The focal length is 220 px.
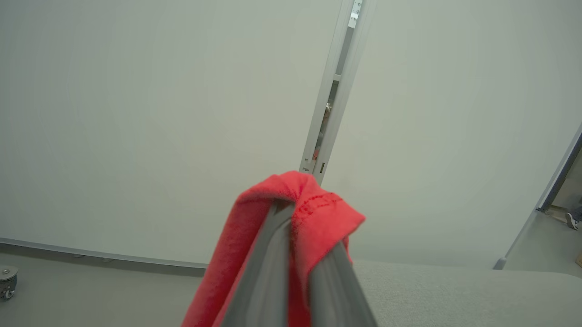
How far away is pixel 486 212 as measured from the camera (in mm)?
838

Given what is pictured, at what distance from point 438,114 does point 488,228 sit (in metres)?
0.552

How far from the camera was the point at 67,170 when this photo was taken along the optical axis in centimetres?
59.5

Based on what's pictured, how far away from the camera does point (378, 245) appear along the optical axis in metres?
0.820

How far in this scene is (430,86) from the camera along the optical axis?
0.662 m

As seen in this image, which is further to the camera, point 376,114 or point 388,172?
point 388,172

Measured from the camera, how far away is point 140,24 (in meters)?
0.514

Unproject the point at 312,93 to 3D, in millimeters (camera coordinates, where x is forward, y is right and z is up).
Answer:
(631, 60, 194)

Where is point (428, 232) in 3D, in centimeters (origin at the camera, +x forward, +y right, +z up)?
(83.0, 51.8, -26.3)

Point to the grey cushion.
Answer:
(455, 290)

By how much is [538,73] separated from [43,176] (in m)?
1.541

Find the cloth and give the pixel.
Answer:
(248, 235)

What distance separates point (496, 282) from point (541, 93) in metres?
0.647

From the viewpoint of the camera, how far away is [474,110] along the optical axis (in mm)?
702

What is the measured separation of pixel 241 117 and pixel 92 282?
0.669 meters

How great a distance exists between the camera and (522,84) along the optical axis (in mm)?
691

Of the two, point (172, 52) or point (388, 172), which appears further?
point (388, 172)

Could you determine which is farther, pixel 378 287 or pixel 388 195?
pixel 388 195

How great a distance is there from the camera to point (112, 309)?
23.11 inches
